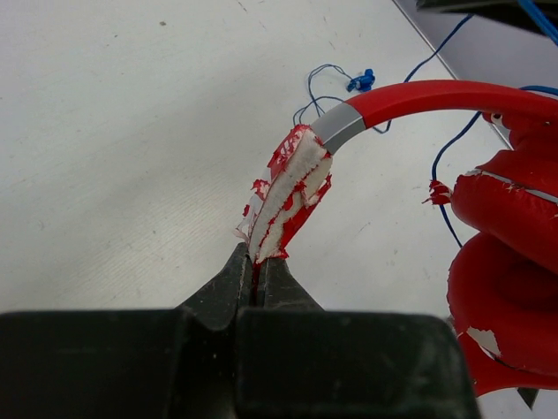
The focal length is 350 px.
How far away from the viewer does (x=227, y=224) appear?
34.9 cm

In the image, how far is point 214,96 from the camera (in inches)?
15.20

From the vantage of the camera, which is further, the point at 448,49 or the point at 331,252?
the point at 448,49

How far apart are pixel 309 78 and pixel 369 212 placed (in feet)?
0.624

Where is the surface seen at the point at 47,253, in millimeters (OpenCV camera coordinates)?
(-189, 36, 277)

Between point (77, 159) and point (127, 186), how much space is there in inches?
1.93

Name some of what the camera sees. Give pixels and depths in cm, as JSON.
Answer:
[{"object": "blue plug", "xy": [360, 83], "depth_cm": 47.6}]

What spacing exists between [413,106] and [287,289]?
0.227ft

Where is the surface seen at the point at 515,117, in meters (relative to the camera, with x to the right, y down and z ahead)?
(0.084, -0.033, 0.123)

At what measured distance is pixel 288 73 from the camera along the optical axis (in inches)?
17.34

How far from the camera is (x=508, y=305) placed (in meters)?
0.158

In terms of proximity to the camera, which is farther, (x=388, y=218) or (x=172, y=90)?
(x=388, y=218)

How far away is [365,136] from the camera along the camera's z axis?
464mm

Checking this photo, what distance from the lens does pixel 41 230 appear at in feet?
0.921

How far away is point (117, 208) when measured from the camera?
1.018ft

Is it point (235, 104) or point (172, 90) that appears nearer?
point (172, 90)

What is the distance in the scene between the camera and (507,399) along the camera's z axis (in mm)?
427

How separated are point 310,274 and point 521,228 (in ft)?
0.842
